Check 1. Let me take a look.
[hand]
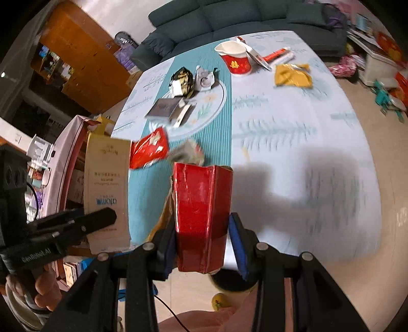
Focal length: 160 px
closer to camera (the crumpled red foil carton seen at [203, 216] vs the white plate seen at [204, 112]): The crumpled red foil carton.
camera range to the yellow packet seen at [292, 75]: 0.218 metres.
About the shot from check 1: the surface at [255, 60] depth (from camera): 0.256 metres.
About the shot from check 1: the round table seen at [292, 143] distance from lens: 0.205 metres.
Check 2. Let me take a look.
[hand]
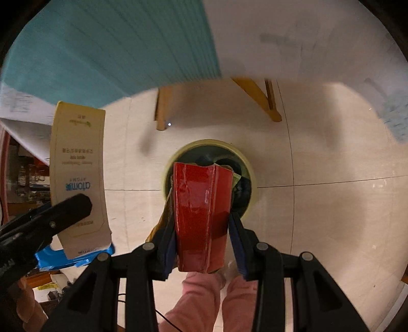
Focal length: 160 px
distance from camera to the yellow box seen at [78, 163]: 0.095 metres.
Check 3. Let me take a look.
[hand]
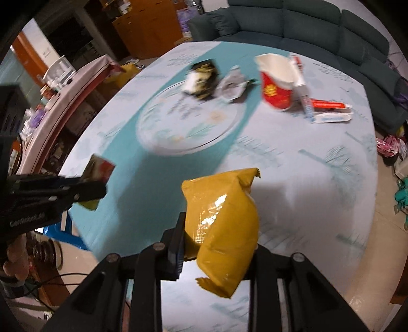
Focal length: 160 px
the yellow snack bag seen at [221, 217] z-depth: 0.079 metres.
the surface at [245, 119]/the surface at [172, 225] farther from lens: The surface at [245, 119].
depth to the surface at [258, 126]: 0.215 metres.
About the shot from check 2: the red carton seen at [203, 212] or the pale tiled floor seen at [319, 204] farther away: The pale tiled floor.
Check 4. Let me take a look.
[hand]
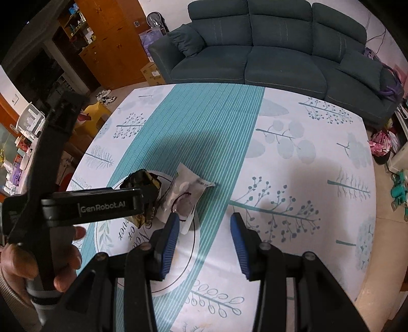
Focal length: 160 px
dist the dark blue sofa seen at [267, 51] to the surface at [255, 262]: 1.468 metres.
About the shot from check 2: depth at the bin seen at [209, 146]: 0.399 metres.
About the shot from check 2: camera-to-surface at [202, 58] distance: 0.100 metres.
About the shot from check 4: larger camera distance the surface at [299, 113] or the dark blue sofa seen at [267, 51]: The dark blue sofa seen at [267, 51].
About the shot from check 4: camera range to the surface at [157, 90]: 0.378 metres.
